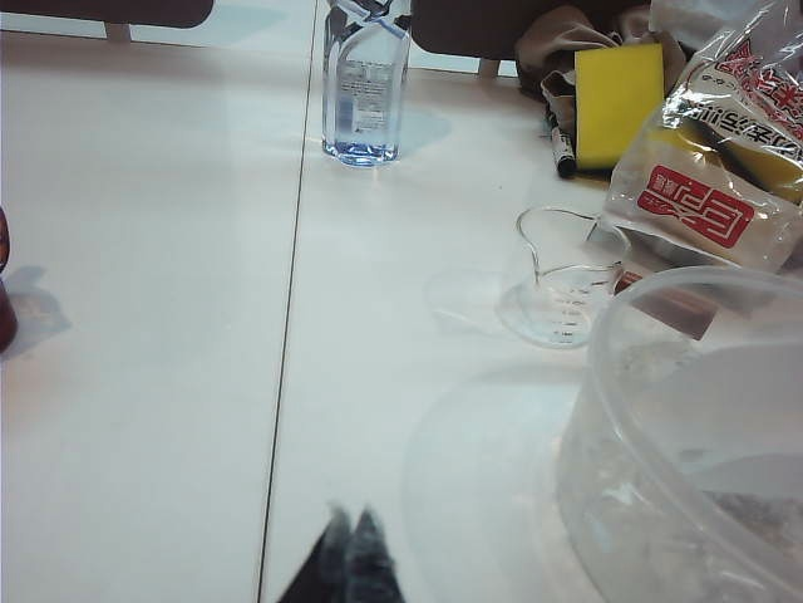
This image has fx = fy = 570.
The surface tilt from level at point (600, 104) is 42°.
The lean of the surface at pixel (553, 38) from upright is 43°.
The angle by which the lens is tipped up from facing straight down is 51°.
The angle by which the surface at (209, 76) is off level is 0°.
